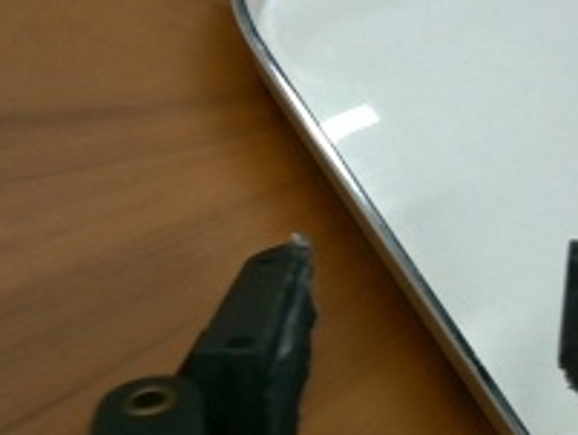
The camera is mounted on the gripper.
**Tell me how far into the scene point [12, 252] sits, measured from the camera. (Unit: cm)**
11.8 centimetres

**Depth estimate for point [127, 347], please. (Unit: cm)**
11.6 centimetres

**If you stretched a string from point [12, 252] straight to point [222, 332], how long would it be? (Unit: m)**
0.058 metres

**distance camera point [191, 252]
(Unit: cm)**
12.6 centimetres

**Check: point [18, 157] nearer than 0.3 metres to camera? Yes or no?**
yes

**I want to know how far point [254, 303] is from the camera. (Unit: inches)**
3.2 inches

